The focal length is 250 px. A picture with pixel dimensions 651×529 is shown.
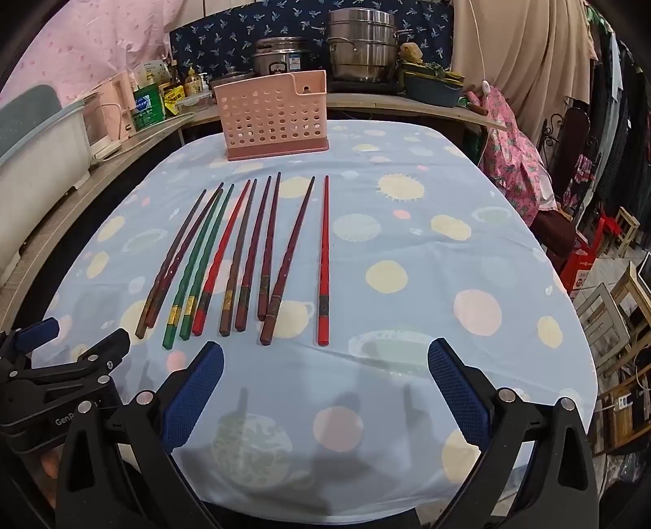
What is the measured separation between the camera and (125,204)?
34.7 cm

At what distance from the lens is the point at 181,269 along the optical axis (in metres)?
0.227

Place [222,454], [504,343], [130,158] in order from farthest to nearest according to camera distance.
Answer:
[130,158] > [504,343] > [222,454]

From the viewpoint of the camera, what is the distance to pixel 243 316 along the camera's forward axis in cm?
18.3

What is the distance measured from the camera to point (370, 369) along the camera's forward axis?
15.7 centimetres

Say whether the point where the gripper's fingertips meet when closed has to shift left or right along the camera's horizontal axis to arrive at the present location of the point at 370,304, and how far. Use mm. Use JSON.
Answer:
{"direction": "right", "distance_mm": 32}

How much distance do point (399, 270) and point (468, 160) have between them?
0.343m

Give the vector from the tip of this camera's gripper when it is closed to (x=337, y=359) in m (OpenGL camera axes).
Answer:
(0.006, -0.022, -0.034)

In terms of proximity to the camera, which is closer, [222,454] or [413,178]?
[222,454]

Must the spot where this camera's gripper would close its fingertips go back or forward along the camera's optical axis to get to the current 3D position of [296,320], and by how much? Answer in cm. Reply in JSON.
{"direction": "forward", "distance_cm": 5.6}

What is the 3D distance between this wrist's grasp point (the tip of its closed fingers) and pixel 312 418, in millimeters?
54

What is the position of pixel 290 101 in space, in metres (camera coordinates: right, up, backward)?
(-0.058, 0.275, -0.332)

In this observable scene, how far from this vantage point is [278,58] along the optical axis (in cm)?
69.8

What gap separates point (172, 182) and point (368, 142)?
370mm

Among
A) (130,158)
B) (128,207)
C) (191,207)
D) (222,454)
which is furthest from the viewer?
(130,158)

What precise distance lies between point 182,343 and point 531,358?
0.281 metres

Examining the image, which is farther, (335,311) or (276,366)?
(335,311)

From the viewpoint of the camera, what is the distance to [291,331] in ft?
0.590

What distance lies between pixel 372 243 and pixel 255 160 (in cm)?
28.1

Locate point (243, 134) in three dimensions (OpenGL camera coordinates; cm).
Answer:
(-14.4, 23.8, -37.0)

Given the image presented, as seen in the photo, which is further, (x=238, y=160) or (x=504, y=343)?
(x=238, y=160)

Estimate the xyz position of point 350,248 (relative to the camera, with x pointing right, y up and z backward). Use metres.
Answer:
(0.021, 0.023, -0.234)

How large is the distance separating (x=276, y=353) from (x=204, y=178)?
336 millimetres

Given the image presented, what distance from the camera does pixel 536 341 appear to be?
15.4 centimetres

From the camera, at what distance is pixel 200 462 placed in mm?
111

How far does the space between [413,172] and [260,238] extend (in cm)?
24.2

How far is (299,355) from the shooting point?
0.166 m
